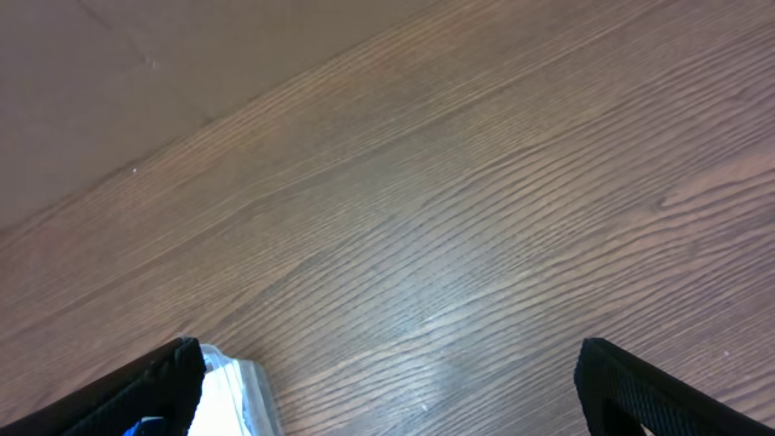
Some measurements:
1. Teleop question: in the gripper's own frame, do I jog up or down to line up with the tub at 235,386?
It's down.
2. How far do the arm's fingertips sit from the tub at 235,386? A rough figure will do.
329 millimeters in a straight line.
